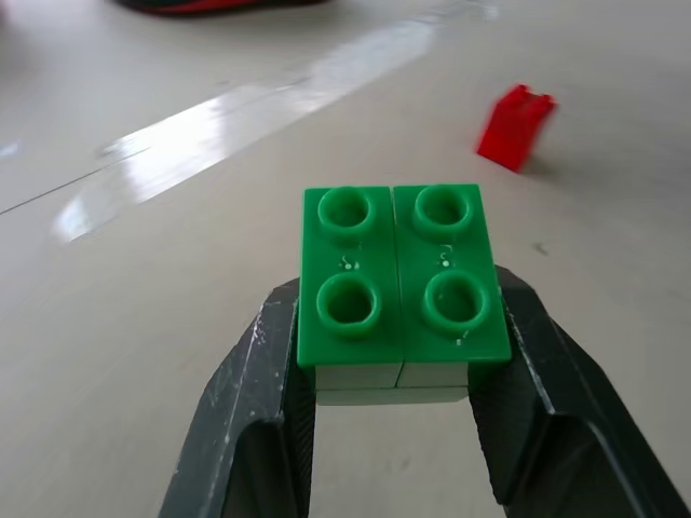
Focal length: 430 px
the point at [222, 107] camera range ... 27.9 centimetres
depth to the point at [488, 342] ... 6.8 centimetres
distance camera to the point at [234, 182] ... 23.2 centimetres
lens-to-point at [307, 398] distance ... 7.3 centimetres
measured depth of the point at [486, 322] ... 6.9 centimetres
